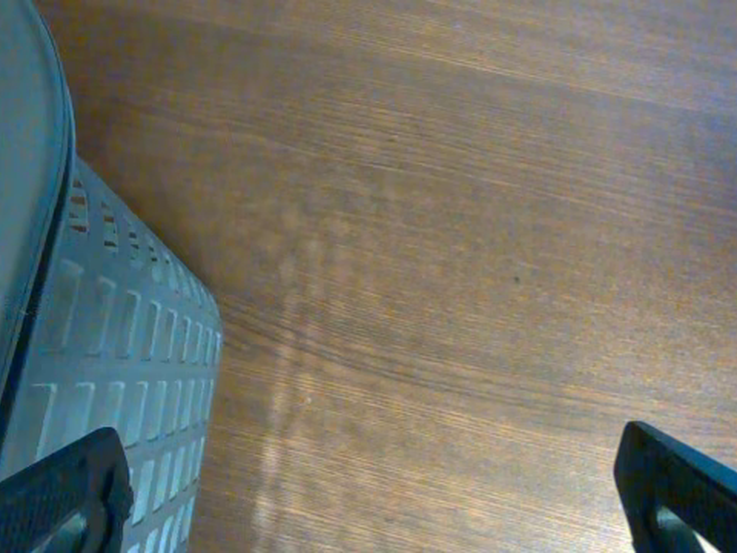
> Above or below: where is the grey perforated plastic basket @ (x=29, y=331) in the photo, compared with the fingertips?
Above.
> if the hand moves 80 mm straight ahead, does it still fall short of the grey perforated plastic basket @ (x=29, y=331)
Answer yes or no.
No.
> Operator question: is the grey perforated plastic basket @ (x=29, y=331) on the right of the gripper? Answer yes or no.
No.
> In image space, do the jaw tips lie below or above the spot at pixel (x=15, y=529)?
Above.
